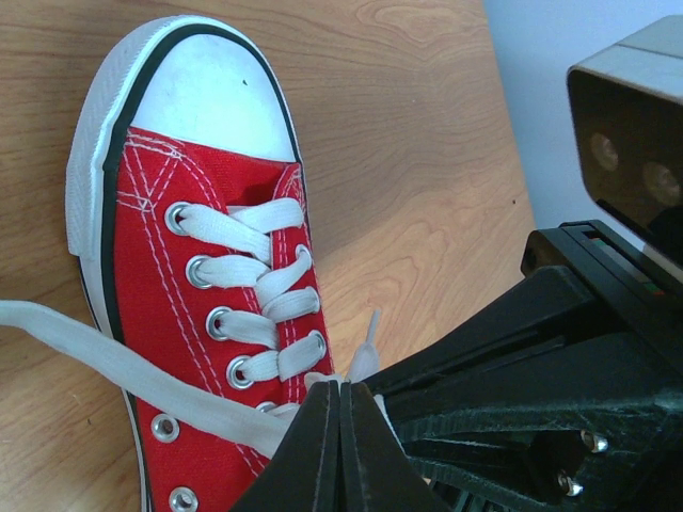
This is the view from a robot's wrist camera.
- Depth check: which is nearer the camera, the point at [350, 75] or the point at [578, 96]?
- The point at [578, 96]
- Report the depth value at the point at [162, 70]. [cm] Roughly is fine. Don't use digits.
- Twelve centimetres
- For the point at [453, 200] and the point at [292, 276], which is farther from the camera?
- The point at [453, 200]
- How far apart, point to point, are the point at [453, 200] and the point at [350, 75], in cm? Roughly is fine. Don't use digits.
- Fifteen centimetres
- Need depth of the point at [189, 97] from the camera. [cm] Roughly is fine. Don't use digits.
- Thirteen centimetres
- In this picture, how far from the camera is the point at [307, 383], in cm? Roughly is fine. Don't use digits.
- Thirteen centimetres
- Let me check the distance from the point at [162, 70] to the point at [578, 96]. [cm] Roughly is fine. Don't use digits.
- Eleven centimetres
